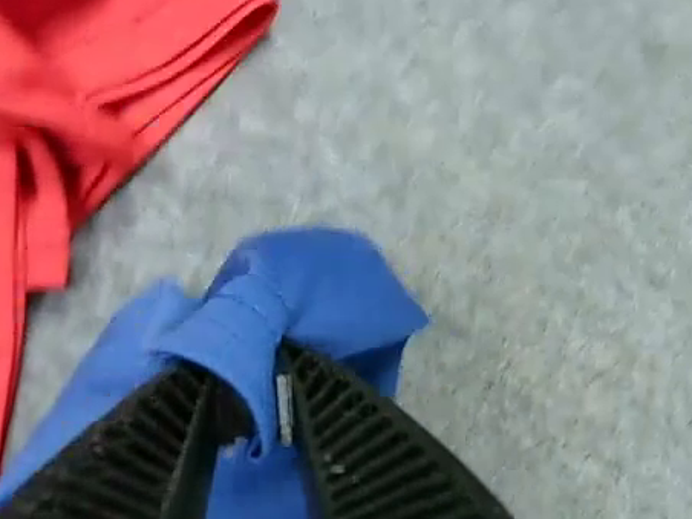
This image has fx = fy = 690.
pixel (x=424, y=291) camera distance (meters): 0.243
pixel (x=429, y=120) distance from lens (meters): 0.261
more remote of pixel (x=3, y=409) and pixel (x=507, y=270): pixel (x=507, y=270)
pixel (x=532, y=239) depth (from camera) (meters): 0.265
depth to pixel (x=434, y=66) (meters): 0.267
pixel (x=633, y=395) z distance from camera (meters): 0.263
range pixel (x=633, y=395) to pixel (x=429, y=120) (meters): 0.124
Distance (pixel (x=3, y=409), pixel (x=424, y=291)) (meters): 0.137
